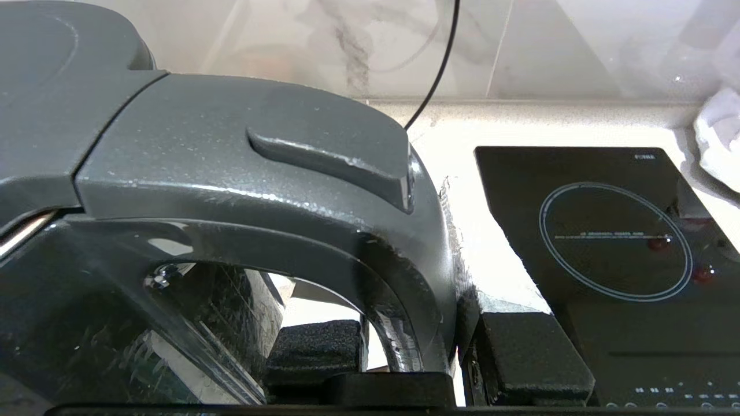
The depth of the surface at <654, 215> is 51.9 cm.
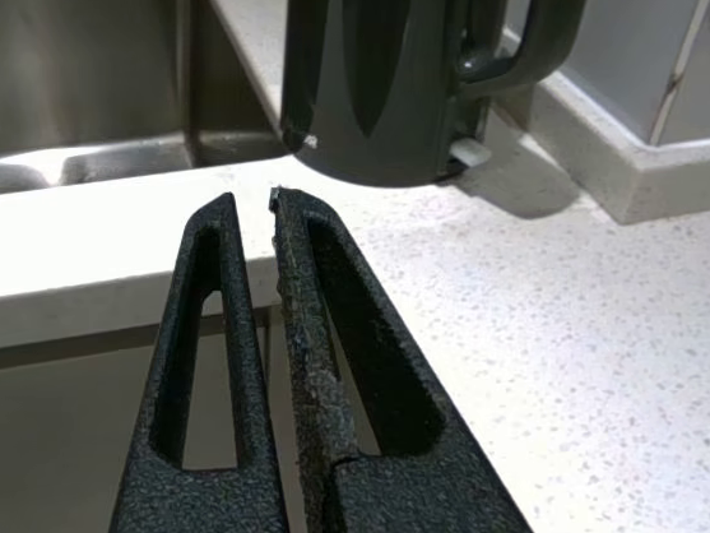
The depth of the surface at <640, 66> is 50.2 cm.
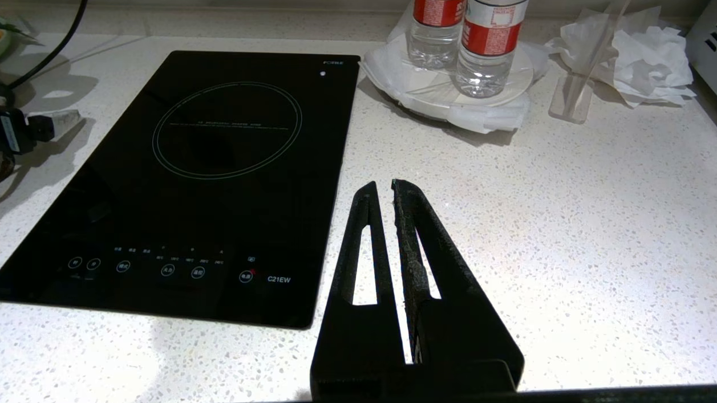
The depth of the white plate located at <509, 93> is 45.8 cm.
